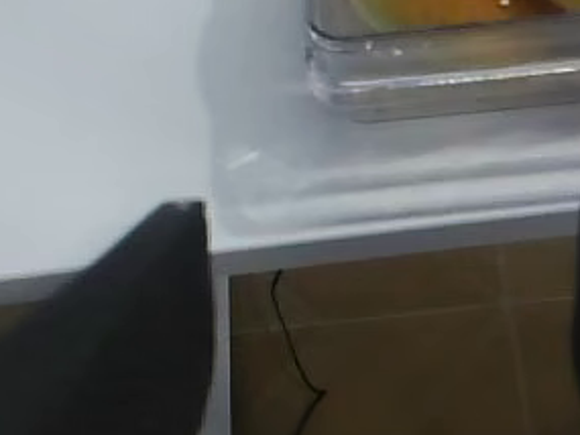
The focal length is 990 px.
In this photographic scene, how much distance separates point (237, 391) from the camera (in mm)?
1127

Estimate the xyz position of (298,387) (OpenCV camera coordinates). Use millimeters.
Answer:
(10, 181, 1119)

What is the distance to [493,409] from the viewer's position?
108.3 cm

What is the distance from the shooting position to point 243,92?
12.88 inches

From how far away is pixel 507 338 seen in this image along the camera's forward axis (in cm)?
111.3

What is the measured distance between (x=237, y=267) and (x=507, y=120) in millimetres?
95

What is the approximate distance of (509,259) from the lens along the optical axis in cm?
114.5

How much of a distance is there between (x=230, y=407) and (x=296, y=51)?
0.826 meters

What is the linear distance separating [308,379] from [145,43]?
32.12 inches

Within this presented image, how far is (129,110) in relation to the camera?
1.081ft

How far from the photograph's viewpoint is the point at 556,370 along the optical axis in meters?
1.090

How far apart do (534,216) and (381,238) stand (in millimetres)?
46

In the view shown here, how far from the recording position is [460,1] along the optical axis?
27.4 cm

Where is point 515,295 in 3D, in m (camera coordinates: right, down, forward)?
(0.254, 0.088, 1.129)

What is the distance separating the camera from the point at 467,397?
3.581 feet

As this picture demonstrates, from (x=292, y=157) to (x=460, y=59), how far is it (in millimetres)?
70

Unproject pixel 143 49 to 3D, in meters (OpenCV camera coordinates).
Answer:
(-0.050, -0.057, 0.340)

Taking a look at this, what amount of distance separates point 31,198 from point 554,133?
16.3 cm
